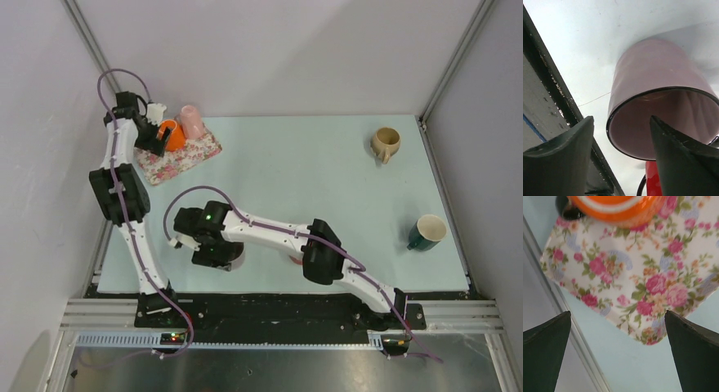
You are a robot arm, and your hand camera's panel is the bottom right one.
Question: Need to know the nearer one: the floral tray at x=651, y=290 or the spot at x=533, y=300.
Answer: floral tray at x=651, y=290

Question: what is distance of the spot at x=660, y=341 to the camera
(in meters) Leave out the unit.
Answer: 0.255

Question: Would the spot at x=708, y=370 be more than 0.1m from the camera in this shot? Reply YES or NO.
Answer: NO

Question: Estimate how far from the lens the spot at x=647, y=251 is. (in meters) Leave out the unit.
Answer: 0.208

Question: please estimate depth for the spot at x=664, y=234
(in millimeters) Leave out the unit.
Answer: 197

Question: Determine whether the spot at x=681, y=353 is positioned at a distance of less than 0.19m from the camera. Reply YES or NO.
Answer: YES

